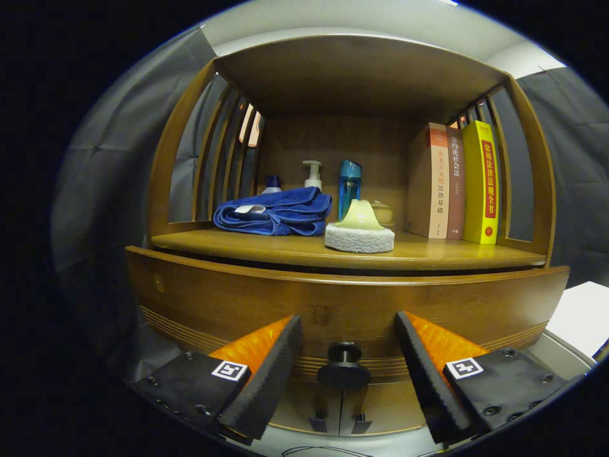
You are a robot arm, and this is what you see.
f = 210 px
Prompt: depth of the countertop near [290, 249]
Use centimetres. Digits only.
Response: 21.9

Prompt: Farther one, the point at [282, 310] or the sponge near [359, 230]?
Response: sponge near [359, 230]

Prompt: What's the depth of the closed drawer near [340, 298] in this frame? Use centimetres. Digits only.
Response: 13.9

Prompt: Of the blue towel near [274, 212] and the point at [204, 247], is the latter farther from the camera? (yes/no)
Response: no

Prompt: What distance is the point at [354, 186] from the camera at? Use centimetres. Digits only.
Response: 48.3

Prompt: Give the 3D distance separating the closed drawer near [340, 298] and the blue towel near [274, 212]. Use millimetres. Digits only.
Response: 211

